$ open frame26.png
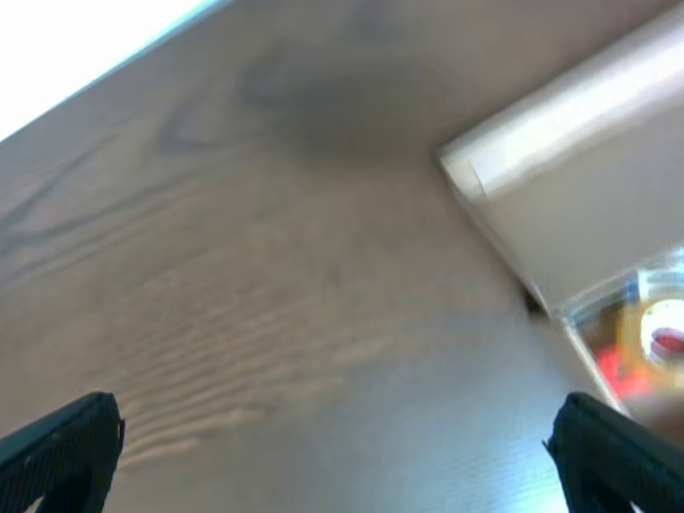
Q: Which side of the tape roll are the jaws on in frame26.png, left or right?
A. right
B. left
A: B.
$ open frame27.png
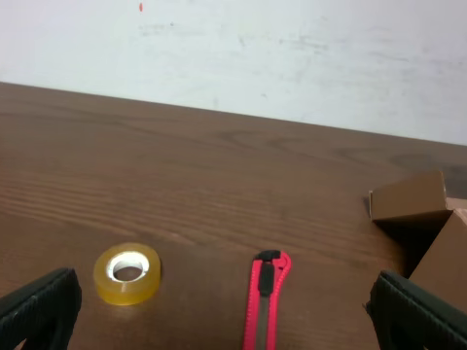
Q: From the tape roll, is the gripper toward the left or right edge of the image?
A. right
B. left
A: A.
